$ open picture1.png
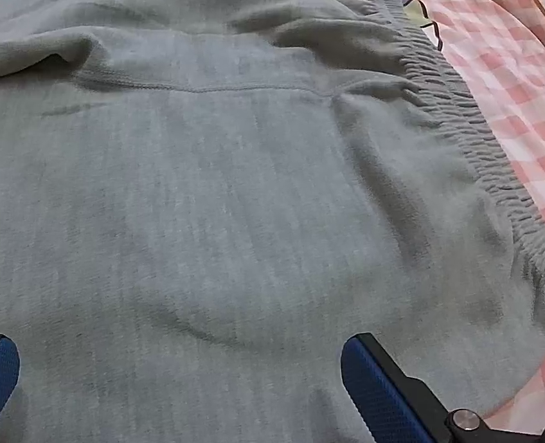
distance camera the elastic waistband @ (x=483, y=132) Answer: From the lens, the elastic waistband @ (x=483, y=132) is about 20.0 cm away.
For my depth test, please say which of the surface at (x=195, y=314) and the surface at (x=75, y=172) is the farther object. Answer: Between the surface at (x=195, y=314) and the surface at (x=75, y=172), the one lying at greater depth is the surface at (x=75, y=172).
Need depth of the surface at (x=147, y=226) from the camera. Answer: The distance from the camera to the surface at (x=147, y=226) comes out to 14.3 cm.
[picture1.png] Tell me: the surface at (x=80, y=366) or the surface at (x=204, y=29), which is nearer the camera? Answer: Comparing how far the surface at (x=80, y=366) and the surface at (x=204, y=29) are from the camera, the nearer is the surface at (x=80, y=366).
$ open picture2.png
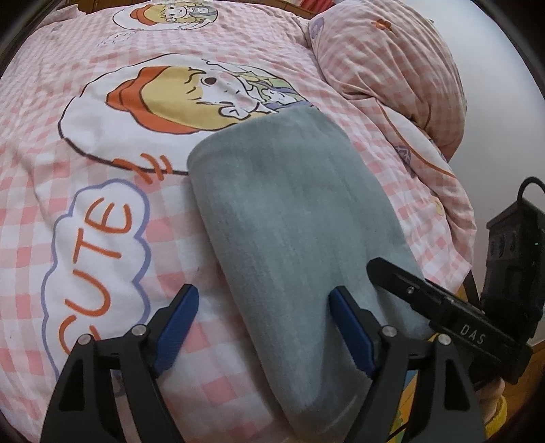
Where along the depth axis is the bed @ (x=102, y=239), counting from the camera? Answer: The bed @ (x=102, y=239) has a depth from the camera of 9.4 cm.
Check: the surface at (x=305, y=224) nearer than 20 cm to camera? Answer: Yes.
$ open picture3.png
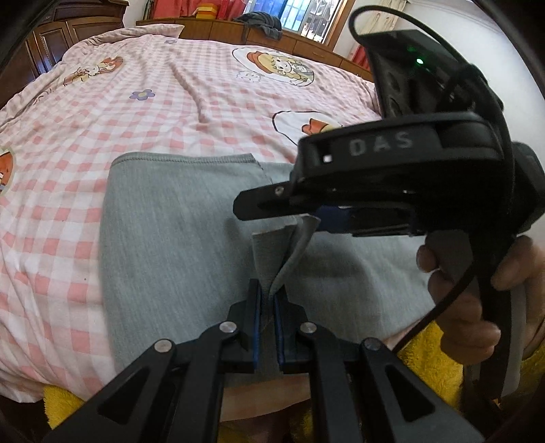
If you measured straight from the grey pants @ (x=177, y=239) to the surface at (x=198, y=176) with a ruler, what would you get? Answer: Straight-line distance, the grey pants @ (x=177, y=239) to the surface at (x=198, y=176): 5.6 cm.
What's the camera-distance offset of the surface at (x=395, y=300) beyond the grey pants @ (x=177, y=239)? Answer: The depth gap between the grey pants @ (x=177, y=239) and the farther surface at (x=395, y=300) is 5.0 cm.
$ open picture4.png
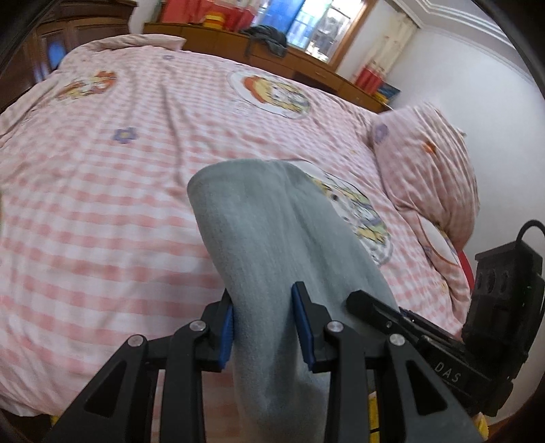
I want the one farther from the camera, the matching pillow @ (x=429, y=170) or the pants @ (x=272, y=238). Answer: As for the matching pillow @ (x=429, y=170) and the pants @ (x=272, y=238), the farther away is the matching pillow.
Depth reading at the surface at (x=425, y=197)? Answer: In this image, the depth of the surface at (x=425, y=197) is roughly 48.9 cm.
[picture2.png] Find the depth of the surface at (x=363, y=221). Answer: Measured from the camera, the surface at (x=363, y=221) is 14.1 cm away.
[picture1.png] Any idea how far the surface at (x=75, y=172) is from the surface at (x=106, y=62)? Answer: Taking depth into account, the surface at (x=75, y=172) and the surface at (x=106, y=62) are 6.9 cm apart.
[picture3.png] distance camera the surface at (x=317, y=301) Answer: Looking through the camera, the surface at (x=317, y=301) is about 14.7 cm away.
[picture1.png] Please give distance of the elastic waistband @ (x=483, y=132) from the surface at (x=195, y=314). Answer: Between the elastic waistband @ (x=483, y=132) and the surface at (x=195, y=314), the distance is 18.5 cm.
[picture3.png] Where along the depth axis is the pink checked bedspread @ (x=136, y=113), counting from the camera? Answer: The range from the camera to the pink checked bedspread @ (x=136, y=113) is 24.7 cm.
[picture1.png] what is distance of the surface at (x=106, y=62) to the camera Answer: In camera coordinates, the surface at (x=106, y=62) has a depth of 18.0 cm.
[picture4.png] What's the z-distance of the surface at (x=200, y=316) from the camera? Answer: Relative to the camera, the surface at (x=200, y=316) sits at a depth of 18.5 cm.
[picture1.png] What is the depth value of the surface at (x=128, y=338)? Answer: The surface at (x=128, y=338) sits 11.9 cm from the camera.
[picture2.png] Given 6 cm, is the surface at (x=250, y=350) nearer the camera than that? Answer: No.
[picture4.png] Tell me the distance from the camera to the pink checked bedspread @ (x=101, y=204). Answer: Seen from the camera, the pink checked bedspread @ (x=101, y=204) lies at a depth of 21.0 cm.
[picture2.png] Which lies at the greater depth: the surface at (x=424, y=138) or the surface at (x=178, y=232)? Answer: Looking at the surface at (x=424, y=138) and the surface at (x=178, y=232), the one further back is the surface at (x=424, y=138).
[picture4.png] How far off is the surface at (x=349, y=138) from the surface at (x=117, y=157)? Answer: A string stretched from the surface at (x=117, y=157) to the surface at (x=349, y=138) would measure 85.3 cm.
